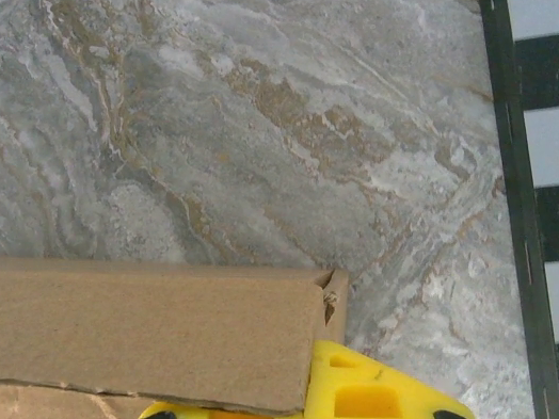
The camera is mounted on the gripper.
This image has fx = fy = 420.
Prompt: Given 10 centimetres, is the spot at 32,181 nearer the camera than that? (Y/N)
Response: N

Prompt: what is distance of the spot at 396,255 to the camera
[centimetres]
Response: Maybe 25.8 centimetres.

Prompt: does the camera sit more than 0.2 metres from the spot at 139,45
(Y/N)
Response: Y

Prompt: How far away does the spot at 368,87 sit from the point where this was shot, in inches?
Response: Its depth is about 10.5 inches.

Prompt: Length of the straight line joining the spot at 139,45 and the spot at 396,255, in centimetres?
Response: Straight line: 23.0 centimetres.

